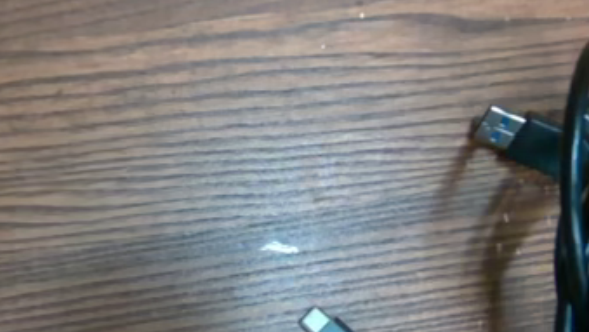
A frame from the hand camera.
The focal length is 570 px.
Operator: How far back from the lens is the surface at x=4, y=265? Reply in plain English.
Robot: The surface at x=4, y=265 appears at a camera distance of 16.8 cm.
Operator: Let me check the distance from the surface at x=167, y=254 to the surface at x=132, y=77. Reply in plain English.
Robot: Between the surface at x=167, y=254 and the surface at x=132, y=77, the distance is 6.2 cm.
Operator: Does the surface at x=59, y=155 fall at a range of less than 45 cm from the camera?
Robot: Yes.
